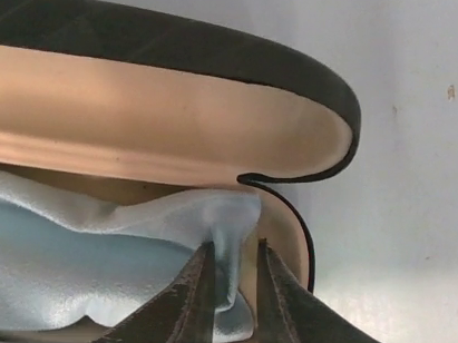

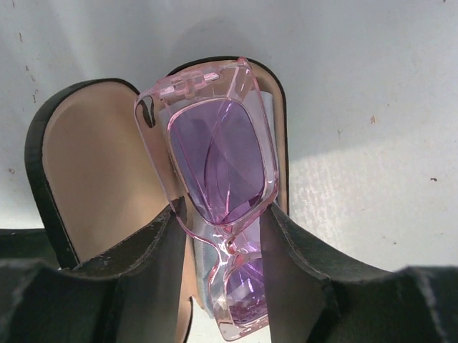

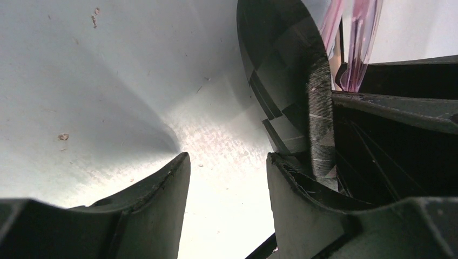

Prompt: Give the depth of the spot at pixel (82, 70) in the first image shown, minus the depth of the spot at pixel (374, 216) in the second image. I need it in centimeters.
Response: -3.5

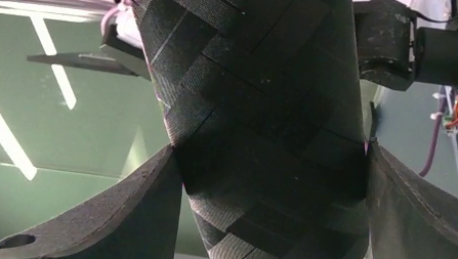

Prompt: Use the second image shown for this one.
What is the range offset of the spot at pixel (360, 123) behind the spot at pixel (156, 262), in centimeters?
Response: 7.5

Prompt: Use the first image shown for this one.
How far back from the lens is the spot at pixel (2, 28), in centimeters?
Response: 8.9

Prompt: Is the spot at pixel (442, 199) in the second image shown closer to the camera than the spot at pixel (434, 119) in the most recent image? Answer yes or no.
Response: Yes.

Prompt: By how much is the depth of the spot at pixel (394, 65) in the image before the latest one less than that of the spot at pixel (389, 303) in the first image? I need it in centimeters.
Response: 2.7

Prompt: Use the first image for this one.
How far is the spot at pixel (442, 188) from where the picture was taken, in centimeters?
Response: 14.4

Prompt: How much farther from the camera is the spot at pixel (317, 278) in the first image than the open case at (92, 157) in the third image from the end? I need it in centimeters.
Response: 2.5

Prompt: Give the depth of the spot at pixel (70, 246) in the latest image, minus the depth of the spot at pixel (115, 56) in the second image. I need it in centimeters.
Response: -8.0

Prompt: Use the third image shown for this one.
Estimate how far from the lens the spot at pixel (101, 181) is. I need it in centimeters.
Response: 13.4

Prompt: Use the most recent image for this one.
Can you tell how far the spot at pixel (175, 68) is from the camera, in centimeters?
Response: 12.4

